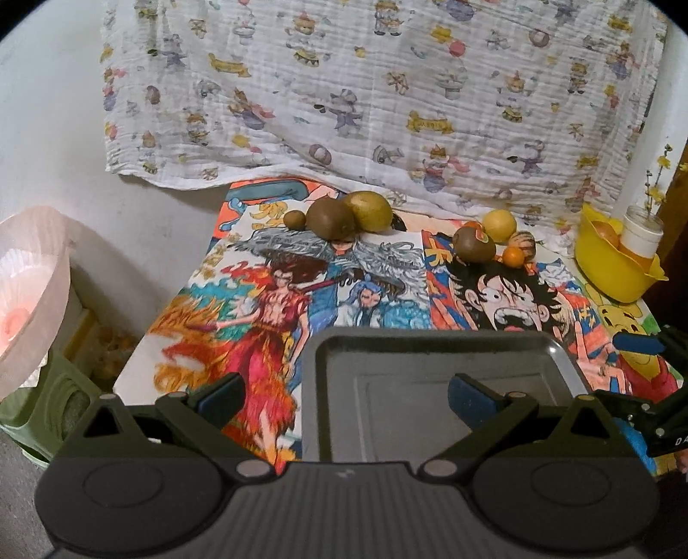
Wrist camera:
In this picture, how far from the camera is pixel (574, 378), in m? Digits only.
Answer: 0.288
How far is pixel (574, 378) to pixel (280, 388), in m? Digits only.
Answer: 0.317
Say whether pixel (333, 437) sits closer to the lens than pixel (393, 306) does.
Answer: Yes.
